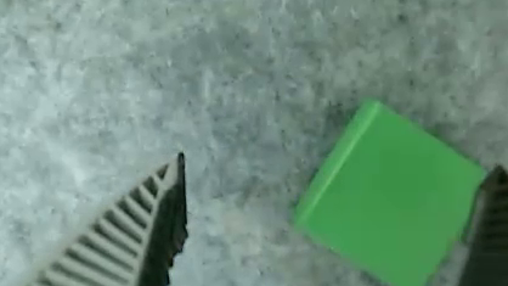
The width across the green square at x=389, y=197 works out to 0.034 metres.
